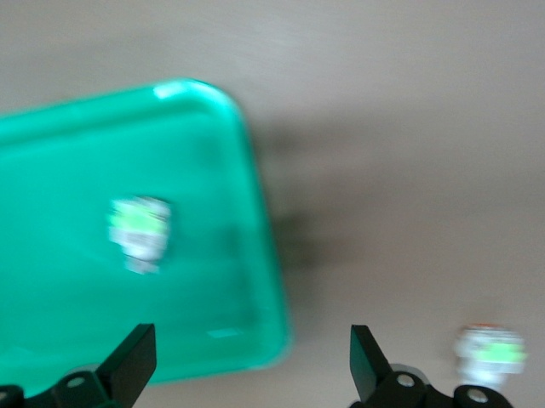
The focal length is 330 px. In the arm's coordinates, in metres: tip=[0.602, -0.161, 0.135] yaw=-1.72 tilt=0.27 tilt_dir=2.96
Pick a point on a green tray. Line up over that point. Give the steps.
Green tray: pixel (169, 142)
Where the gripper would land: (263, 229)
Gap right in the picture ≈ -0.078 m
Gap up in the picture ≈ 0.072 m
Picture right, in the arm's axes = (cos(yaw), sin(yaw)) = (cos(-1.72), sin(-1.72)) = (-0.149, -0.989)
Picture up, in the arm's axes = (-sin(yaw), cos(yaw)) = (0.989, -0.149)
Move = gap right × picture right + gap up × picture up = -0.078 × (-0.149, -0.989) + 0.072 × (0.989, -0.149) = (0.083, 0.066) m
Goal = tip + move = (0.602, -0.161) + (0.083, 0.066) = (0.685, -0.095) m
Length of the move = √(0.083² + 0.066²) = 0.106 m
Lined up before moving (within 0.02 m)? 0.106 ≥ 0.02, so no
